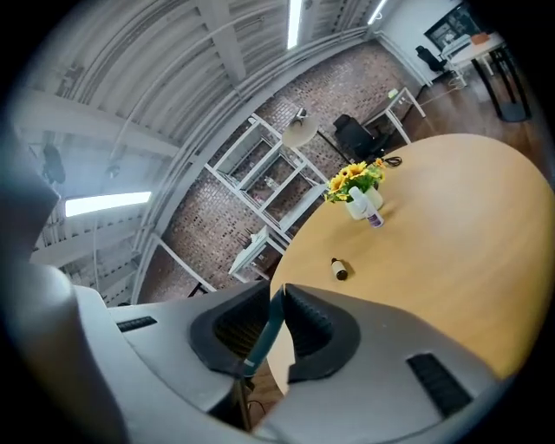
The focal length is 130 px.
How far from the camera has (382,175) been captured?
1.091ft

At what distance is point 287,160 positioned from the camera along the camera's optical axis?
7.375 feet

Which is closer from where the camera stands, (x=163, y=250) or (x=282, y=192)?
(x=282, y=192)

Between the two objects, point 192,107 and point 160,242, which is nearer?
point 192,107

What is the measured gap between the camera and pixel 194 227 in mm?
2539

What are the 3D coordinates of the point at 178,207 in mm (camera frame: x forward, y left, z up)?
(2461, 2095, 199)

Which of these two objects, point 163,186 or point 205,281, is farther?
point 205,281

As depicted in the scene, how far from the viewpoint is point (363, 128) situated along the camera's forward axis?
5.841ft

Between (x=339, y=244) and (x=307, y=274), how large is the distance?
162 mm

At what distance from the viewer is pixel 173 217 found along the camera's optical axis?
2498mm

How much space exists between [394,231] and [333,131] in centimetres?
270.6

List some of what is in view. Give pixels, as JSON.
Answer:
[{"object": "thin teal strip", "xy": [264, 342]}]

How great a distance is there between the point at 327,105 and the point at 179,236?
4.28 m

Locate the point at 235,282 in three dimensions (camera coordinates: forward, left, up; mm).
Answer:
(2765, 904, -1514)

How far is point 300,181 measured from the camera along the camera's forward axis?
2347mm

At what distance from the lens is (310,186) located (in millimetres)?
2357

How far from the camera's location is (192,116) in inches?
68.87

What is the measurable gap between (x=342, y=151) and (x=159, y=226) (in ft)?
14.20
